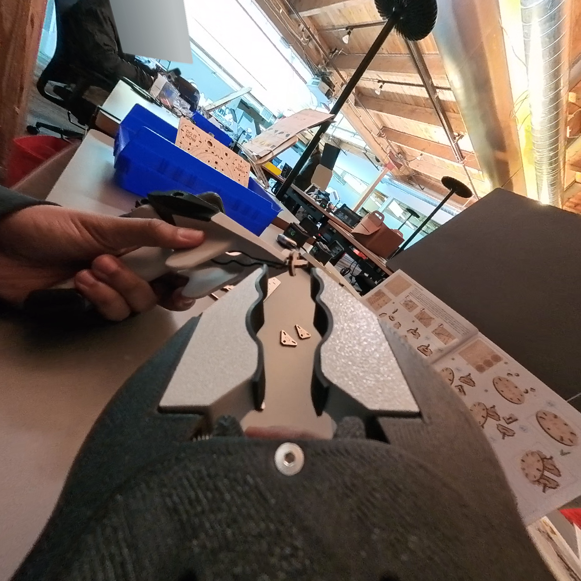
Seen from the camera, point x=110, y=224 lies at a depth of 15.8 cm.
Relative to point x=3, y=375, point x=392, y=90 is further back by 486.2 cm.
The distance from the camera to the instruction sheet at x=490, y=396 comes out to 33.0 cm.
The estimated depth of the black board at x=503, y=267 from the camera is 42.4 cm.
With point x=555, y=211 set to zero depth, point x=351, y=240 sits at 180.9 cm.
Going straight from the instruction sheet at x=490, y=396 to the black board at x=503, y=267 covers 22.9 cm.
In the comparison between point x=236, y=315 and point x=64, y=3, the closer to the camera is point x=236, y=315.
